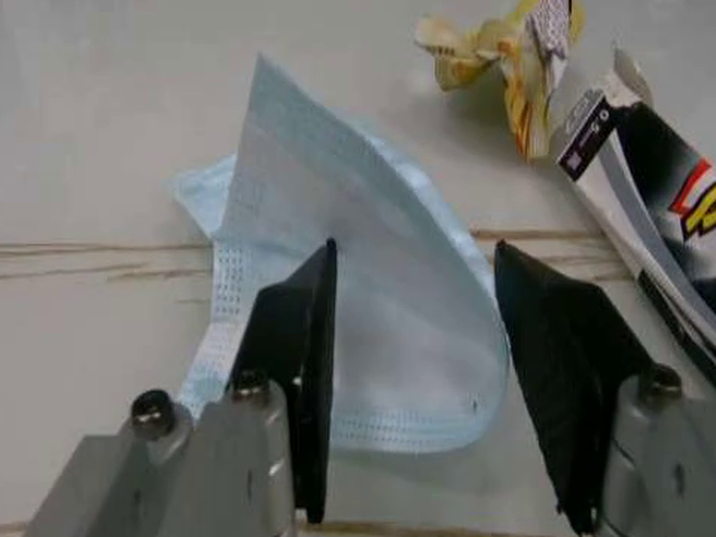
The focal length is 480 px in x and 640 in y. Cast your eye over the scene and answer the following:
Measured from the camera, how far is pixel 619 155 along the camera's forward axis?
0.528ft

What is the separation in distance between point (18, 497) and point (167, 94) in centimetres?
15.4

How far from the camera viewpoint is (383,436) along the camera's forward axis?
125 millimetres

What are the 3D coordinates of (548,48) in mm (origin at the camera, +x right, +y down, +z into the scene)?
(75, -65, 186)

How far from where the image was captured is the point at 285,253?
0.506 ft

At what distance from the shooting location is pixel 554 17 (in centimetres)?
19.2

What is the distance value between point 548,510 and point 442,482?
2.5 cm

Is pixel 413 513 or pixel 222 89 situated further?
pixel 222 89

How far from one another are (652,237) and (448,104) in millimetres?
108

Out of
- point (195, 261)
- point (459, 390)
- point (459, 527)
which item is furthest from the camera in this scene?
point (195, 261)

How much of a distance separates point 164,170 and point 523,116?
0.470ft

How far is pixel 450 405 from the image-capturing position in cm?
13.3

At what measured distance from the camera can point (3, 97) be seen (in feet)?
0.737

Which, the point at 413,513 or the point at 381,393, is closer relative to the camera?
the point at 413,513

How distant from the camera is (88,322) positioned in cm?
14.6

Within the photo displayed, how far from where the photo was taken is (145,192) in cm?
18.4

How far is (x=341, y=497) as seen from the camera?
115mm

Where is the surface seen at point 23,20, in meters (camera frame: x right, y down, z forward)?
(-0.191, -0.106, 0.276)

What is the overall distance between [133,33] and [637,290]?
26.5cm

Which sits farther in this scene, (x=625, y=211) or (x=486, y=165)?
(x=486, y=165)

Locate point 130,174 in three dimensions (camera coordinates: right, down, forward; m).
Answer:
(-0.089, -0.028, 0.191)

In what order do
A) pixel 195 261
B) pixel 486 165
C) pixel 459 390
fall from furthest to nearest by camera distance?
pixel 486 165, pixel 195 261, pixel 459 390
